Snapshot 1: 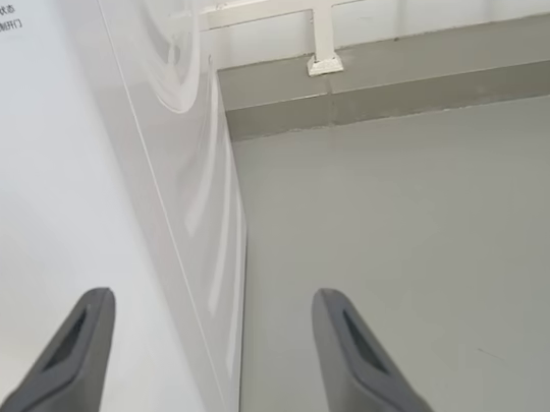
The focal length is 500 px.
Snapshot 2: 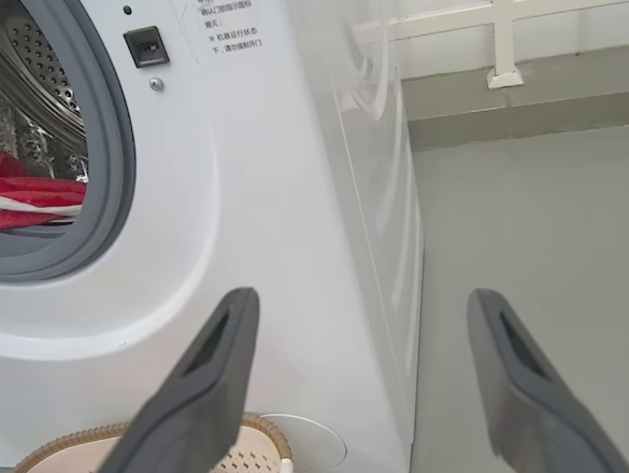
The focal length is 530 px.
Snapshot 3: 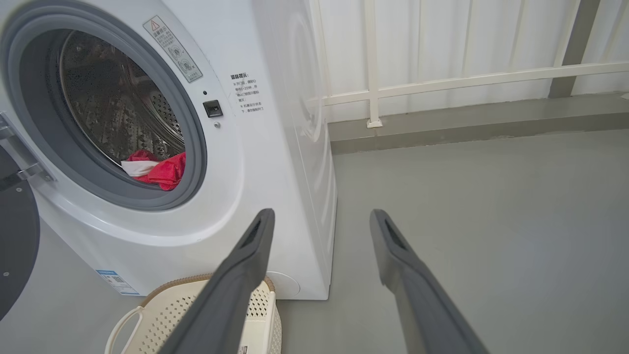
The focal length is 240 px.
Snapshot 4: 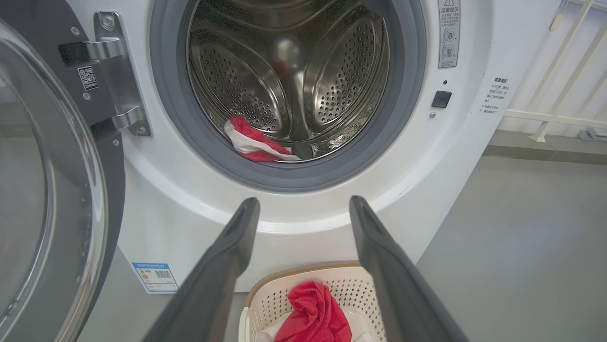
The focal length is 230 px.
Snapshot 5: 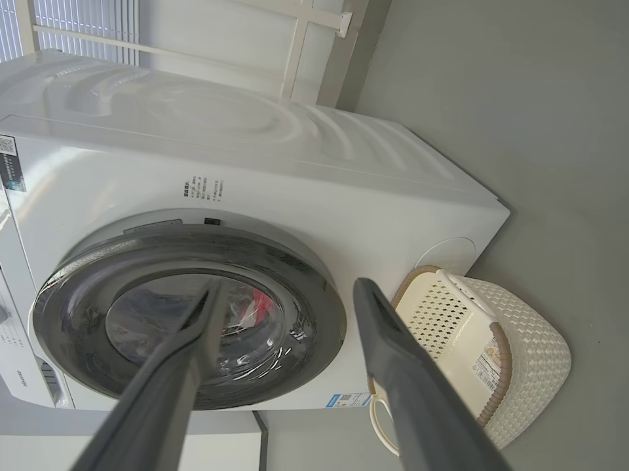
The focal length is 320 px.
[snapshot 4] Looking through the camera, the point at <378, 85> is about 13 inches away.
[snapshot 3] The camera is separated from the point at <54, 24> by 12 inches.
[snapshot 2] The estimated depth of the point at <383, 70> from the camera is 24 inches.
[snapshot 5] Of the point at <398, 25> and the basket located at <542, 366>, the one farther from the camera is the point at <398, 25>.
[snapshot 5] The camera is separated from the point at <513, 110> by 23 inches.
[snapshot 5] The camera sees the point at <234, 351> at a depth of 26 inches.
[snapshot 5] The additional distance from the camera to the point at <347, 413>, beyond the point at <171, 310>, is 17 inches.
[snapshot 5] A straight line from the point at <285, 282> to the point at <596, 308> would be 16 inches long.
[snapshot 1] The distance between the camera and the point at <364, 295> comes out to 28 inches.
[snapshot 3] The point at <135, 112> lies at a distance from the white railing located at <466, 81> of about 53 inches.
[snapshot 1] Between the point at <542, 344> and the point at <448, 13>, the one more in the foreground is the point at <542, 344>.
